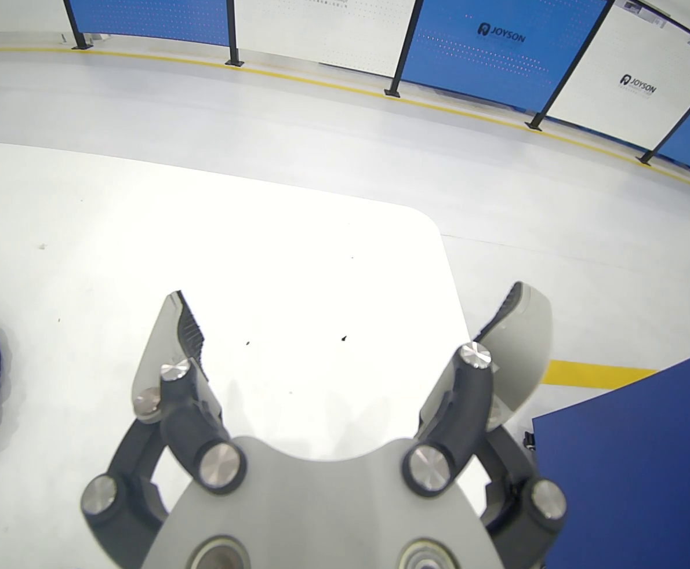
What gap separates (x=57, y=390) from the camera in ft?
0.654

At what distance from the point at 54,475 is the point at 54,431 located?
31 millimetres

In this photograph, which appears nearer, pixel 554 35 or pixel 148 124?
pixel 148 124

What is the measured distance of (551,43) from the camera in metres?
2.138

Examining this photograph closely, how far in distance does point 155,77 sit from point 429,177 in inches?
85.88

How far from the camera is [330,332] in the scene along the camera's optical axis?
0.919 ft

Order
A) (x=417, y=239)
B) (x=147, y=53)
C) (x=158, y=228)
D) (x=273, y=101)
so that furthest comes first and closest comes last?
1. (x=147, y=53)
2. (x=273, y=101)
3. (x=417, y=239)
4. (x=158, y=228)

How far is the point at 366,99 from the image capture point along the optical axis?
231.1cm

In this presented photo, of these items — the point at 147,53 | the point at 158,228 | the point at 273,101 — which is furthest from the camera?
the point at 147,53

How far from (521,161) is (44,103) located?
11.067 feet

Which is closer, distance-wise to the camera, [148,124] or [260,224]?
[260,224]

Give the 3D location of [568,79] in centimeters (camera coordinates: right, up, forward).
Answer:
(201.8, 184.6, 236.0)

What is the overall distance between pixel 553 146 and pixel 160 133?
3.192 m

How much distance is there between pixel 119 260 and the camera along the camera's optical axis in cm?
28.0

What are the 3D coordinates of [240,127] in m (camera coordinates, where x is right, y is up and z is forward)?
(-0.680, 1.006, 1.704)

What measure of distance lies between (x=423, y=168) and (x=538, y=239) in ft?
2.640

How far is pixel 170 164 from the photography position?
1.384 meters

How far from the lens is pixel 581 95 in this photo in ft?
8.113

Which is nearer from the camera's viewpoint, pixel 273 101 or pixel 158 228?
pixel 158 228

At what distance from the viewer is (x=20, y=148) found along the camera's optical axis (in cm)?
34.1

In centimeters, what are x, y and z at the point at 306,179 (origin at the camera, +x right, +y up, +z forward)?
(-22.9, 57.7, 150.4)

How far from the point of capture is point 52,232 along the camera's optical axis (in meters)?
0.282

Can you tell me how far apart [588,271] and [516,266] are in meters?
0.469
